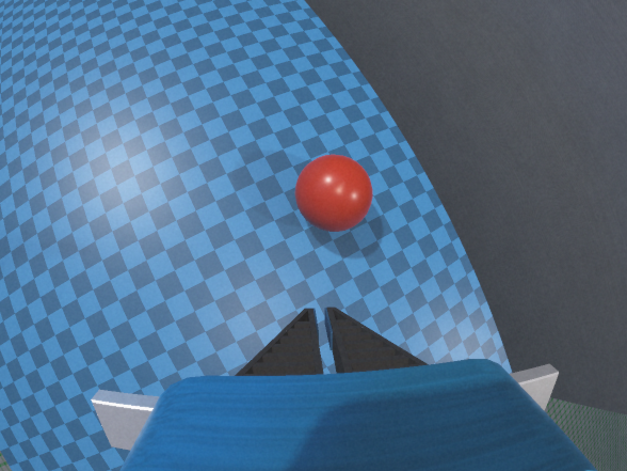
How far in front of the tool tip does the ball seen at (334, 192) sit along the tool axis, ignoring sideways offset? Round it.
4 in
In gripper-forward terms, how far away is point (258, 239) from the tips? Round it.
6 in
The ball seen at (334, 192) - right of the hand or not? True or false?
True
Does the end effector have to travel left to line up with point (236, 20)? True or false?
True
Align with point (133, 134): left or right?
Left
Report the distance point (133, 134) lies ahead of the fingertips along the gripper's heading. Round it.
7 in
